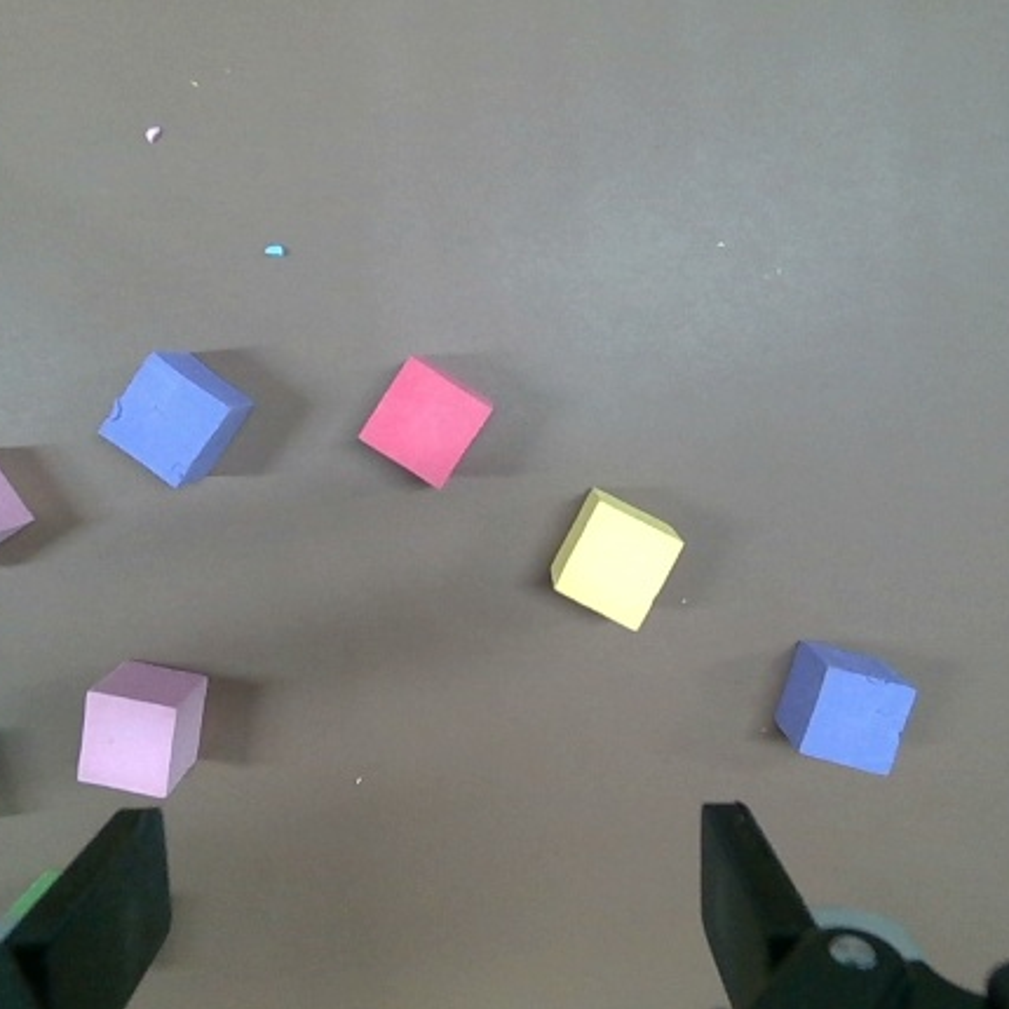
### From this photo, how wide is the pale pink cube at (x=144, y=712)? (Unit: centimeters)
7.3 cm.

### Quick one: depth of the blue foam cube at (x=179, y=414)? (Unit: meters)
0.551 m.

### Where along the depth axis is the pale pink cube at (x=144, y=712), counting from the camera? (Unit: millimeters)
576 mm.

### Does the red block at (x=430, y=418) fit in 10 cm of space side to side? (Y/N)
Y.

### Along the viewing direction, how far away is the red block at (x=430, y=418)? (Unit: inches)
21.4 in.

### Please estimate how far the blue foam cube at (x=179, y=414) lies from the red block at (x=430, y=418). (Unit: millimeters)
153 mm.

